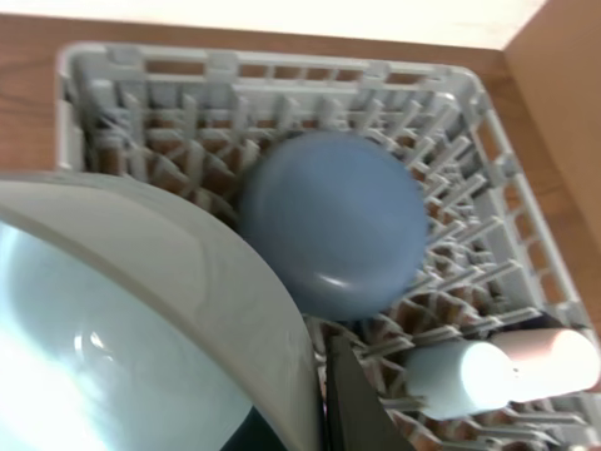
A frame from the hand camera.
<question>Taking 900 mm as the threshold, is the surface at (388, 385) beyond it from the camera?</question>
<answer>No</answer>
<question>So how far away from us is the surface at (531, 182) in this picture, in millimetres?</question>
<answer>Roughly 630 mm from the viewpoint.</answer>
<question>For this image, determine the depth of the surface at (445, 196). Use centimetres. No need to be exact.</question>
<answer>Around 53 cm.</answer>
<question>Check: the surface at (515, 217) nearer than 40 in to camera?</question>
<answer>Yes</answer>
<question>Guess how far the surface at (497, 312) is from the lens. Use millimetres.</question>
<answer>It's about 484 mm away.</answer>
